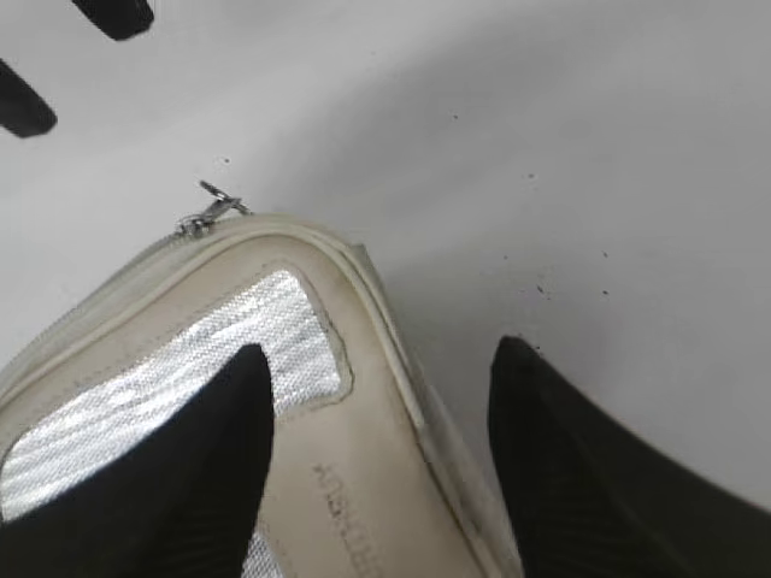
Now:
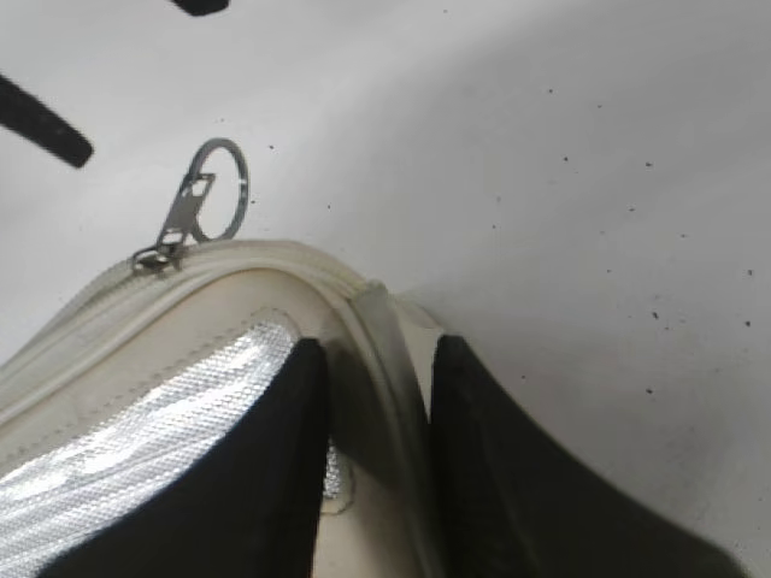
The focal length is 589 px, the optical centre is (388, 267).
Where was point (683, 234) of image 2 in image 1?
[556, 230]
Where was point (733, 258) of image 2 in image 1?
[590, 245]
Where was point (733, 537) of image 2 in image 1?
hidden
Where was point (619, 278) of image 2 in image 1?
[514, 264]
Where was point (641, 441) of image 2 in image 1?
hidden
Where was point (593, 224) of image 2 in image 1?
[493, 225]
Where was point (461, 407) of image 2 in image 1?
on the gripper
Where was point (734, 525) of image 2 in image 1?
hidden
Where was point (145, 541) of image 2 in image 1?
on the gripper
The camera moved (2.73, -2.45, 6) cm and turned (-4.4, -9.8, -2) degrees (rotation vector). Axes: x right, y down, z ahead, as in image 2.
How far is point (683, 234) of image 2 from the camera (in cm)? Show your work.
In image 1: (556, 230)
Lens distortion: small
Without the rotation = (556, 230) rotated by (4.4, 9.8, 2) degrees = (676, 188)
Parallax in y = 188 - 234 = -46 px
Pixels from centre = 188 - 267 = -79 px
Depth = (focal length × move down - pixels from centre × move ahead) / parallax = (589 × (-2.45) - (-79) × 6) / (-46) = (-1443.05 - (-474)) / (-46) = -969.05 / (-46) = 21.1 cm
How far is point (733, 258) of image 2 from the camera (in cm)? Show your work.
In image 1: (590, 245)
Lens distortion: small
Without the rotation = (590, 245) rotated by (4.4, 9.8, 2) degrees = (714, 205)
Parallax in y = 205 - 258 = -53 px
Pixels from centre = 205 - 267 = -62 px
Depth = (focal length × move down - pixels from centre × move ahead) / parallax = (589 × (-2.45) - (-62) × 6) / (-53) = (-1443.05 - (-372)) / (-53) = -1071.05 / (-53) = 20.2 cm
